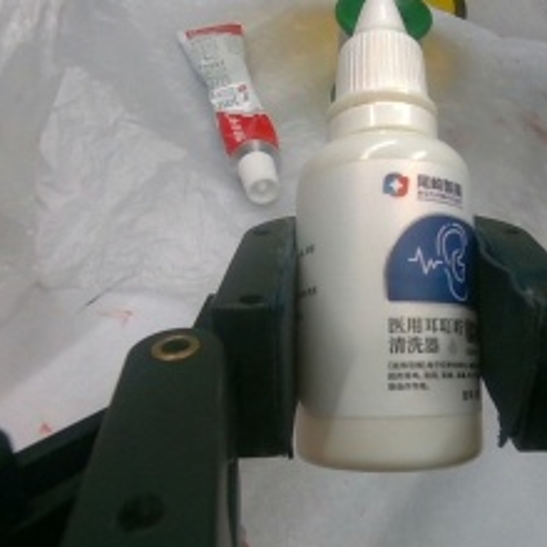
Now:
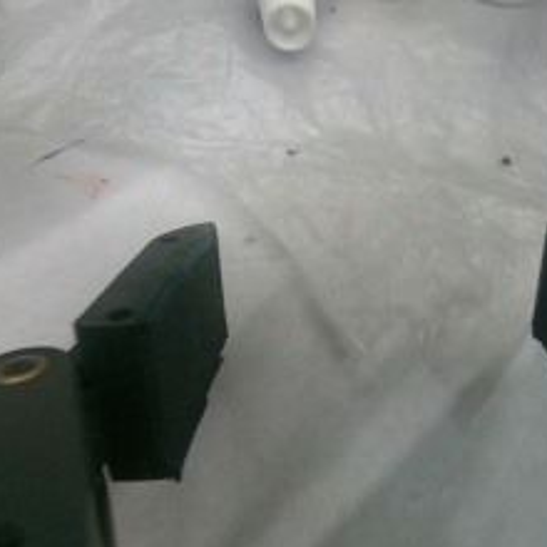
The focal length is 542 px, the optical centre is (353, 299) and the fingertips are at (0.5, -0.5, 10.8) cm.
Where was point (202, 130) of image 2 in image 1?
[189, 273]
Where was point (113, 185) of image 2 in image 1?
[136, 315]
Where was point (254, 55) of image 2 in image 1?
[220, 218]
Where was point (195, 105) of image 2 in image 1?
[183, 258]
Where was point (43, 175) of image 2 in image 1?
[90, 314]
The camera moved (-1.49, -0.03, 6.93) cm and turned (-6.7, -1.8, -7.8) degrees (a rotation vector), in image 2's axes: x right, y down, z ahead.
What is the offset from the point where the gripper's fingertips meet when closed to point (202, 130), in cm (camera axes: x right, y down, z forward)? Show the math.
Match in image 1: (189, 273)
Lens distortion: small
With the camera's turn undone = (189, 273) rotated by (6.7, 1.8, 7.8) degrees = (214, 188)
Parallax in y = 188 − 130 = 58 px
Pixels from centre = 188 − 299 = -111 px
Depth = (focal length × move down − pixels from centre × move ahead) ÷ parallax = (542 × (-0.03) − (-111) × 6.93) ÷ 58 = (-16.26 − (-769.23)) ÷ 58 = 752.97 ÷ 58 = 13.0 cm
Right of the camera = (x − centre x) × depth ÷ focal length = (202 − 353) × 13.0 ÷ 542 = -3.6 cm
Down from the camera = (y − centre y) × depth ÷ focal length = (130 − 299) × 13.0 ÷ 542 = -4.1 cm
From the fingertips = (right, down, depth) − fingertips = (-3.6, -4.1, 13.0) − (0.5, -0.5, 10.8) = (-4.1, -3.6, 2.2) cm
Between the fingers? no
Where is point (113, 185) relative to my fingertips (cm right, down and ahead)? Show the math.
Match in image 1: (136, 315)
Lens distortion: small
With the camera's turn undone = (136, 315) rotated by (6.7, 1.8, 7.8) degrees = (158, 224)
Parallax in x = 158 − 113 = 45 px
Pixels from centre = 158 − 353 = -195 px
Depth = (focal length × move right − pixels from centre × move ahead) ÷ parallax = (542 × (-1.49) − (-195) × 6.93) ÷ 45 = (-807.58 − (-1351.35)) ÷ 45 = 543.77 ÷ 45 = 12.1 cm
Right of the camera = (x − centre x) × depth ÷ focal length = (113 − 353) × 12.1 ÷ 542 = -5.4 cm
Down from the camera = (y − centre y) × depth ÷ focal length = (185 − 299) × 12.1 ÷ 542 = -2.5 cm
From the fingertips = (right, down, depth) − fingertips = (-5.4, -2.5, 12.1) − (0.5, -0.5, 10.8) = (-5.9, -2.0, 1.3) cm
Between the fingers? no
